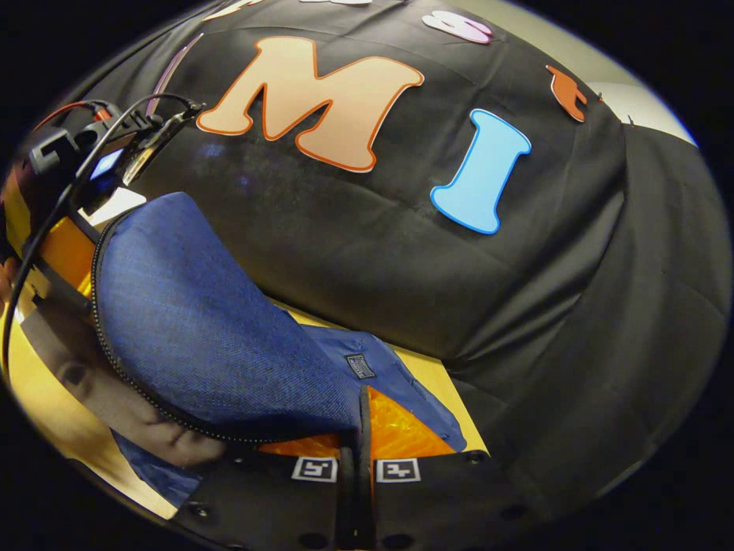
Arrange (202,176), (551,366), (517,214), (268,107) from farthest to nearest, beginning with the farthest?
(551,366) > (517,214) > (202,176) > (268,107)

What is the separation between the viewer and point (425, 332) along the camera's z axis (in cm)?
51.7

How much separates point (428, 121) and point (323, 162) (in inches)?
8.66

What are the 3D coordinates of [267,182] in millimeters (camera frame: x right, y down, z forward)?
(-177, -189, 397)

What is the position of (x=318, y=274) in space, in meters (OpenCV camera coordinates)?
(-0.090, -0.002, 0.462)

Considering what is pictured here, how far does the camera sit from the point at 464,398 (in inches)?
23.55

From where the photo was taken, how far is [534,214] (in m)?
0.45

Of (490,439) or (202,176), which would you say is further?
(490,439)

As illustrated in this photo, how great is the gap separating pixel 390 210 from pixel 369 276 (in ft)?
0.47

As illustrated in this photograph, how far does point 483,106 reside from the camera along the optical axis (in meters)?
0.38

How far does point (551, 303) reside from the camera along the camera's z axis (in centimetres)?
51.8

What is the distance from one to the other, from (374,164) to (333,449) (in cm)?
44.2

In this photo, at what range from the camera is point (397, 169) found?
408 millimetres

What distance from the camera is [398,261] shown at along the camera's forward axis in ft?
1.51

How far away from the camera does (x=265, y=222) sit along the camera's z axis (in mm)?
423

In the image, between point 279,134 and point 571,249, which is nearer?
point 279,134

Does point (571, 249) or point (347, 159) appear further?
point (571, 249)

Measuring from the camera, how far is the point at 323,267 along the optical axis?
0.46m

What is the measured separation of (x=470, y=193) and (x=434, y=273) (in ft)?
0.63

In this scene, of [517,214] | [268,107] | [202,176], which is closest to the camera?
[268,107]

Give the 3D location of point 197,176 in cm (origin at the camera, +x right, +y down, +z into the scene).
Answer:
(-33.0, -22.4, 37.5)

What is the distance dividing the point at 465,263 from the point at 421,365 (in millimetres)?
263

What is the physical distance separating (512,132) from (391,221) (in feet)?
1.22
